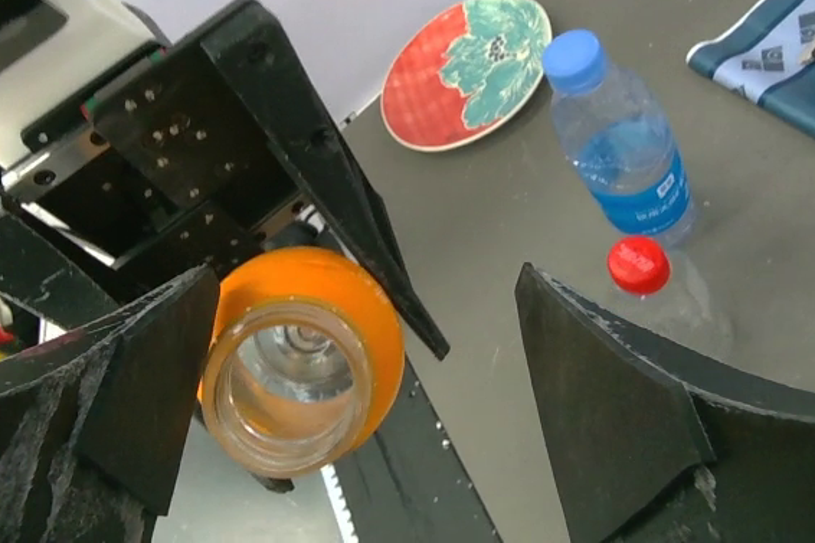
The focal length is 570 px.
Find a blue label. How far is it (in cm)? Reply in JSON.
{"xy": [647, 203], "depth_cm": 38.1}
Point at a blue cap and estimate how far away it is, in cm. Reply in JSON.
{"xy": [578, 62], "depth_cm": 30.2}
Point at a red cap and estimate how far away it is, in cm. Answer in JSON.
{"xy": [638, 265], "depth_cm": 29.5}
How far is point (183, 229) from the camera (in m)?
0.195
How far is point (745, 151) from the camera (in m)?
0.447
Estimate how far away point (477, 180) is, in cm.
59.0
